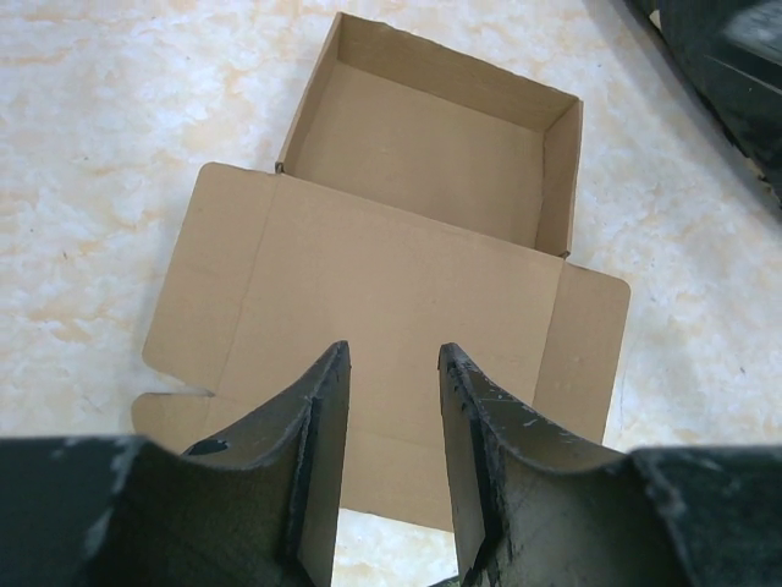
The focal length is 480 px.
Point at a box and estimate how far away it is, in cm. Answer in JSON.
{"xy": [392, 245], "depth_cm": 38.9}
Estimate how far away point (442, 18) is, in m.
0.563
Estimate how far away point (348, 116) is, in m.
0.486
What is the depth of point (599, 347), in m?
0.391
